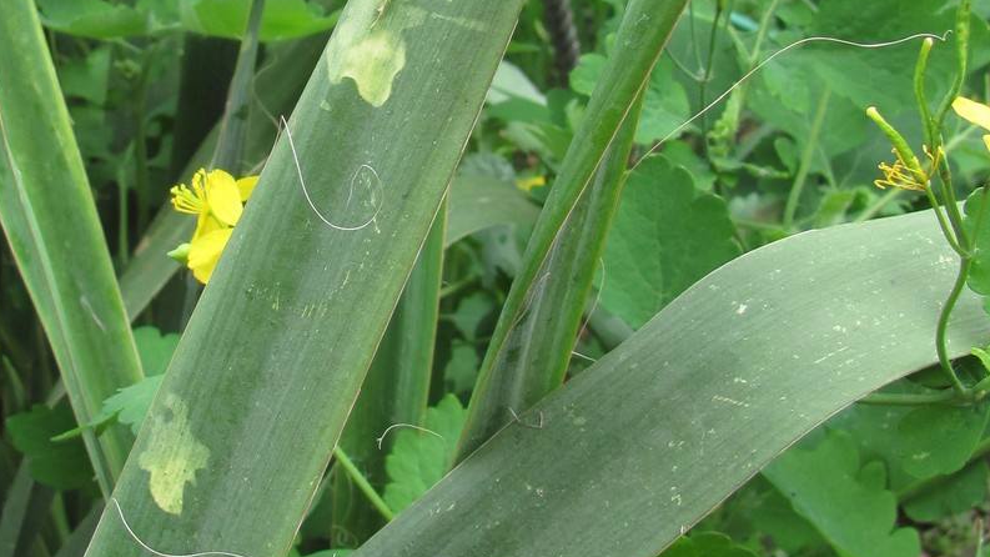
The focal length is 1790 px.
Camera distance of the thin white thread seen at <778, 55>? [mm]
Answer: 416 mm
